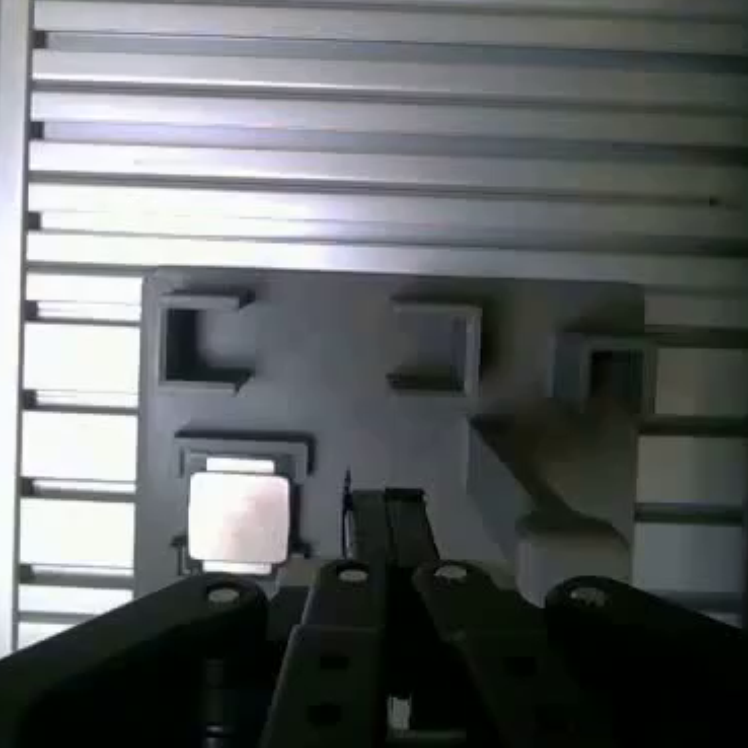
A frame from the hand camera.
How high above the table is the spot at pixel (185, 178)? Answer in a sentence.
Relative to the table, the height of the spot at pixel (185, 178) is 0.000 meters.
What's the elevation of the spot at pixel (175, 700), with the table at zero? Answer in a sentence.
The spot at pixel (175, 700) is 0.251 meters above the table.
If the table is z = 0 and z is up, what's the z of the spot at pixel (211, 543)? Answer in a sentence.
The spot at pixel (211, 543) is 0.023 meters above the table.
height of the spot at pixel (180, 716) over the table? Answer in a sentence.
Relative to the table, the height of the spot at pixel (180, 716) is 0.250 meters.
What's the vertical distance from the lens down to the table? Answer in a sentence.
The camera is 0.351 meters above the table.
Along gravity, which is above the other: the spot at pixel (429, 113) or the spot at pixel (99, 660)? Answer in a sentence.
The one that's higher is the spot at pixel (99, 660).
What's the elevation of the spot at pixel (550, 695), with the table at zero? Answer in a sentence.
Relative to the table, the height of the spot at pixel (550, 695) is 0.269 meters.
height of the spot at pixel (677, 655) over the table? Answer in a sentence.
Relative to the table, the height of the spot at pixel (677, 655) is 0.254 meters.
